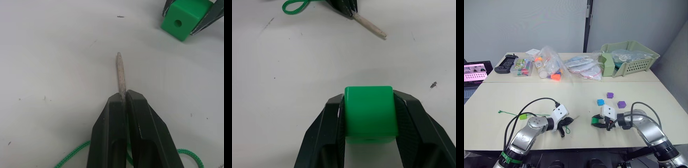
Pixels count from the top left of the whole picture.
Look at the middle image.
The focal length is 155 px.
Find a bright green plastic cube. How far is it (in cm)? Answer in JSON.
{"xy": [369, 110], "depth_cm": 8.0}
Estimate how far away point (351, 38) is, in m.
0.14
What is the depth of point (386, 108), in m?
0.08
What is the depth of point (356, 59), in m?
0.13
